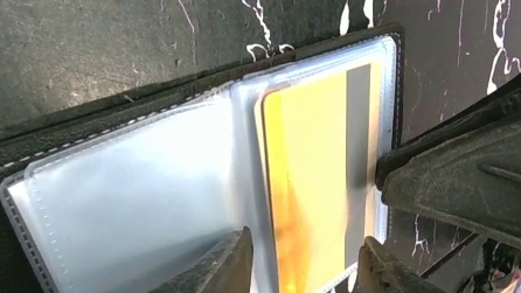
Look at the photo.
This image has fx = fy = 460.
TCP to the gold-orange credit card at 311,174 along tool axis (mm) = 26
